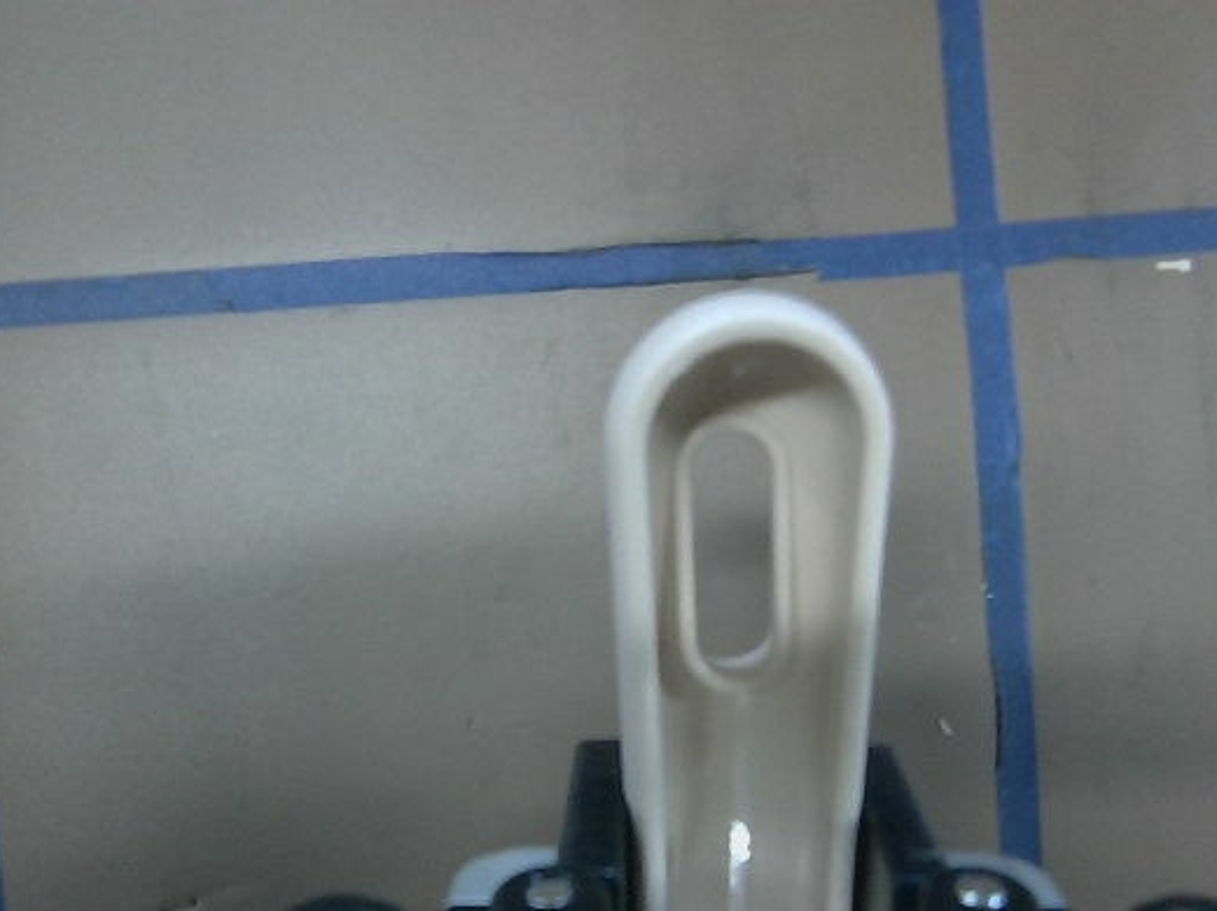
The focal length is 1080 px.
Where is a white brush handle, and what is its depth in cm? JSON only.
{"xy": [743, 748], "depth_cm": 15.9}
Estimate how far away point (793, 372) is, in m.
0.143
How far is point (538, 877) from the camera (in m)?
0.111
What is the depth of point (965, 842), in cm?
24.9
